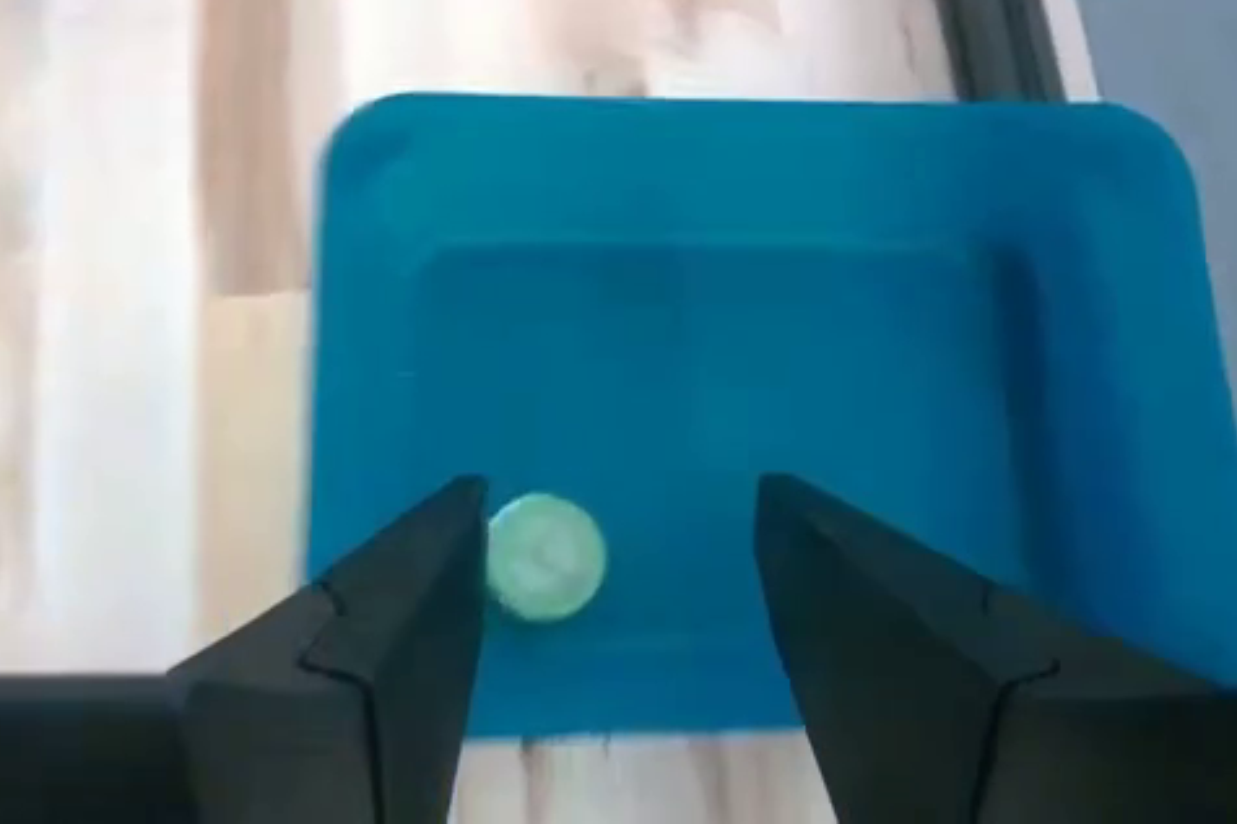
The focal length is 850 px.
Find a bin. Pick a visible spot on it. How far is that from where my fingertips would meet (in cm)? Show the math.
Where the fingertips would meet: at (624, 504), depth ≈ 10.9 cm
Bin: at (1061, 412), depth ≈ 21.7 cm
Ahead = object depth - fingertip depth = 21.7 - 10.9 = 10.8 cm
Right of the fingertips ≈ 12.4 cm
Down from the fingertips ≈ -0.5 cm
Distance = sqrt(ahead^2 + right^2 + down^2) = sqrt(10.8^2 + 12.4^2 + (-0.5)^2) = 16.5 cm
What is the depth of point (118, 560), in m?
0.216
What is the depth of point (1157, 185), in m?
0.183
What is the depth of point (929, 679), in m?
0.067
